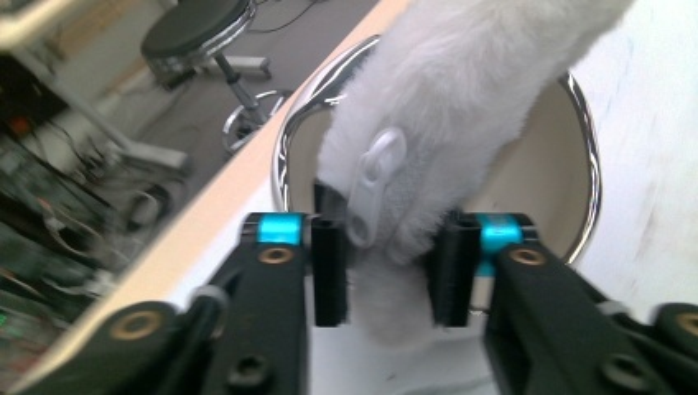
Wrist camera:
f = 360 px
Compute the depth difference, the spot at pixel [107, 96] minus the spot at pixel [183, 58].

~1.17 m

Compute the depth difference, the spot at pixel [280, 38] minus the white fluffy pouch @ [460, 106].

~1.72 m

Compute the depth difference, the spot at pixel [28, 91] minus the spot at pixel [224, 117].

~0.34 m

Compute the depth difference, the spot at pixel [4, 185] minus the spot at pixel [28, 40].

~0.21 m

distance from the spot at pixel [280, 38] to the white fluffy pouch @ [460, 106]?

~1.93 m

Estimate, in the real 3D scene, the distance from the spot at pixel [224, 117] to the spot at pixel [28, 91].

~1.22 m

